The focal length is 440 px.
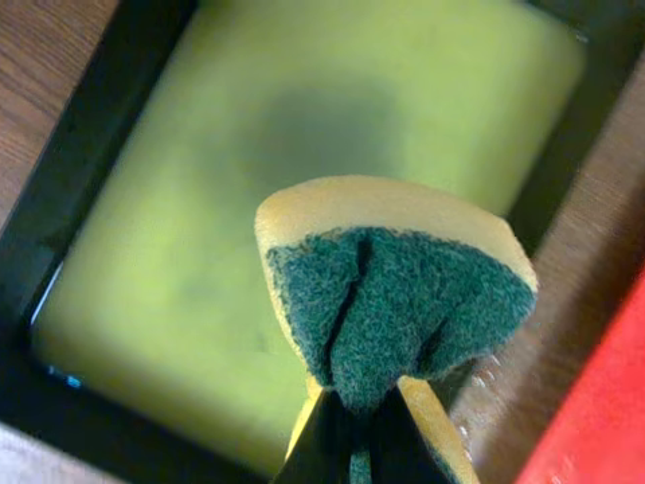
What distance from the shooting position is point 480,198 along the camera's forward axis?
0.667 ft

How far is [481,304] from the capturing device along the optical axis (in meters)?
0.072

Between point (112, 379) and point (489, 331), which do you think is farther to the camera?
point (112, 379)

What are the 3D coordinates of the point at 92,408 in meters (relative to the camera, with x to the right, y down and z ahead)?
(-0.105, 0.076, 0.209)

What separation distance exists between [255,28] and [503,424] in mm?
226

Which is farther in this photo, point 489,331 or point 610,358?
point 610,358

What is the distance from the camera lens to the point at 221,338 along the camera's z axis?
0.703 ft

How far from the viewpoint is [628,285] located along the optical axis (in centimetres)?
20.2

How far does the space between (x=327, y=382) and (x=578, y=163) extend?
5.74 inches

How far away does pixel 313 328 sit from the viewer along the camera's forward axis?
2.90 inches

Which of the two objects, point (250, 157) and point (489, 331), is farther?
point (250, 157)

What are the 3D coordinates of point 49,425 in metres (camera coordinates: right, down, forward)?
(-0.111, 0.075, 0.189)

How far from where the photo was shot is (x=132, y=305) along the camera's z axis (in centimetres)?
21.6

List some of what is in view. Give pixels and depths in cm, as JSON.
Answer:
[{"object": "green tray", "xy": [14, 309], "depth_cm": 20.3}, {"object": "sponge", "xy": [391, 288], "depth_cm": 7.0}]

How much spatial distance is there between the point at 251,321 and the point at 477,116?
0.146 m

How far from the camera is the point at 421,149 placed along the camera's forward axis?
20.5 cm

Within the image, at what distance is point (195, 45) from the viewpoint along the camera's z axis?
0.693 ft

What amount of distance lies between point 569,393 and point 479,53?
17.3cm
